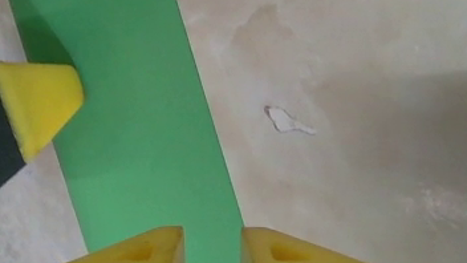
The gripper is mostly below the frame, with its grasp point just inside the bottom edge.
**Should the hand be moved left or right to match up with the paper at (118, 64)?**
Left.

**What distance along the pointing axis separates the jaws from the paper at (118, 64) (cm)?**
10.8 cm.

